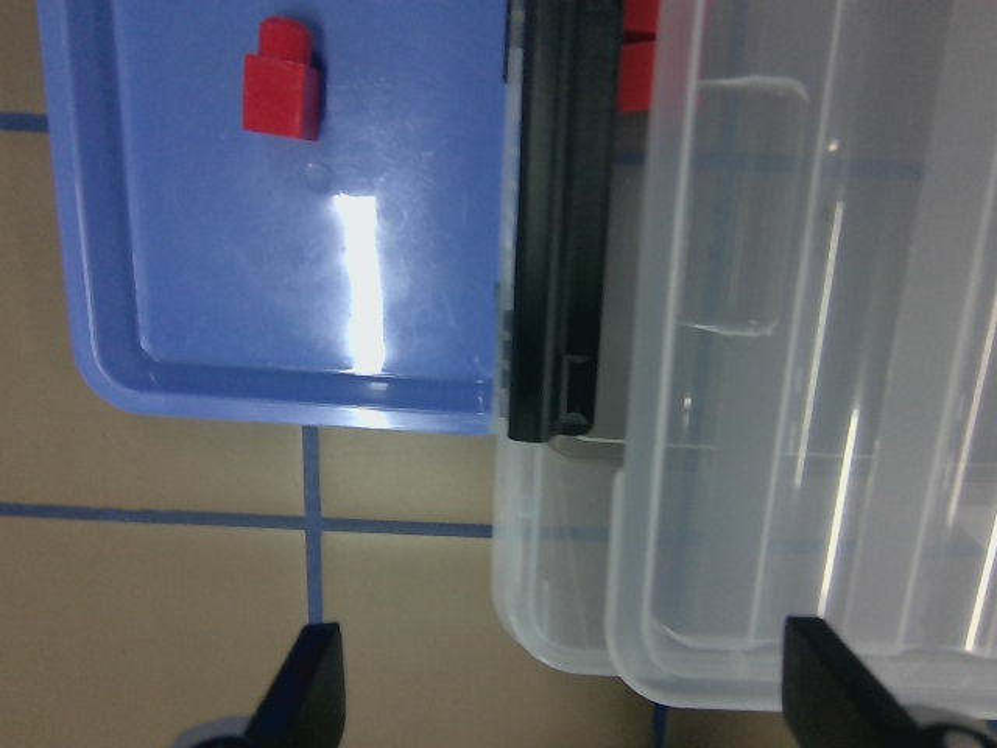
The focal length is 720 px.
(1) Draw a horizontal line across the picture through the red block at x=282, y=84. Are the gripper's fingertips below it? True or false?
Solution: true
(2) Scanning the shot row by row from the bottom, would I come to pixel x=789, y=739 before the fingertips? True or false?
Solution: true
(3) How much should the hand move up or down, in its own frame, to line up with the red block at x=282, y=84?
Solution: up 18.0 cm
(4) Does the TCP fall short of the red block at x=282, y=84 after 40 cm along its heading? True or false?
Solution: false
